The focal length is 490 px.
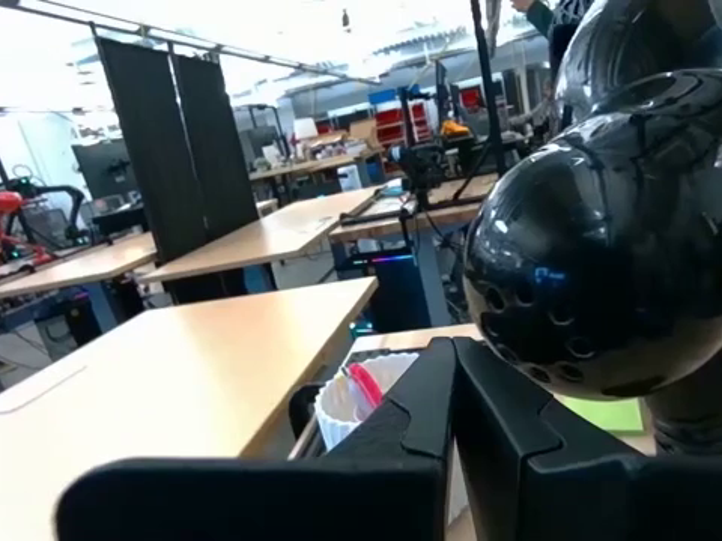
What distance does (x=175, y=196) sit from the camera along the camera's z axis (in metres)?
2.25

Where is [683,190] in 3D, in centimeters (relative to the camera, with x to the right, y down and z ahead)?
(6.6, -1.6, 9.3)

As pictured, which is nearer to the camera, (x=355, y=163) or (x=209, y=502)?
(x=209, y=502)

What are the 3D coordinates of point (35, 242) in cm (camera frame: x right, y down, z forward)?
(-200.7, -17.2, 322.9)

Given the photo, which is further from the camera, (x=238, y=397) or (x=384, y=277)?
(x=384, y=277)

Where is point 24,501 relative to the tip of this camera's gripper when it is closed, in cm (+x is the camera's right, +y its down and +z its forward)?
(-43.2, 26.5, 53.1)

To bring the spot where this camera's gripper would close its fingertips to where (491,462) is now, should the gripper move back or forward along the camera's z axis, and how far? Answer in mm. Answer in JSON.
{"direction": "back", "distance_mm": 36}

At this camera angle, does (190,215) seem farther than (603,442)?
Yes

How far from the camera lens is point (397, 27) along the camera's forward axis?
4551mm

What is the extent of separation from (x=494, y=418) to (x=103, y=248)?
3.14m

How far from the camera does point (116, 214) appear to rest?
3.41 m

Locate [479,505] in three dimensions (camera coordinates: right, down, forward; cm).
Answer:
(2.0, 3.9, 7.9)

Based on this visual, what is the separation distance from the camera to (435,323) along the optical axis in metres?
2.17

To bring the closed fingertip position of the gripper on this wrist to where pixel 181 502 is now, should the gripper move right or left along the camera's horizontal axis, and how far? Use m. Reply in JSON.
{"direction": "left", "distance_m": 0.035}

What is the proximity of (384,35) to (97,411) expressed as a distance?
4.53 meters

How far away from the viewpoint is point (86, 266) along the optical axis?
93.92 inches

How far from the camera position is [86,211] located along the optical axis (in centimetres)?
359.9

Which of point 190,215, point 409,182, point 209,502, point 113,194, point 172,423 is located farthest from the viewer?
point 113,194

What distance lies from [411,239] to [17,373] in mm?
2359

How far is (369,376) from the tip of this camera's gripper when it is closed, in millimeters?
330

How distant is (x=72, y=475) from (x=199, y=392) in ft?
0.65

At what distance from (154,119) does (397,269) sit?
122.5cm

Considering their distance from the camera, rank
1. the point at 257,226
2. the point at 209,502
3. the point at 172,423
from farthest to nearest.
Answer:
the point at 257,226 → the point at 172,423 → the point at 209,502

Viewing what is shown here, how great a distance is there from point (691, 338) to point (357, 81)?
198.80 inches

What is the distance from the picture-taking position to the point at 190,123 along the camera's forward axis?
2414 mm

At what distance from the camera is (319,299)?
45.35 inches

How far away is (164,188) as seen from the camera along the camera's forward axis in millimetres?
2194
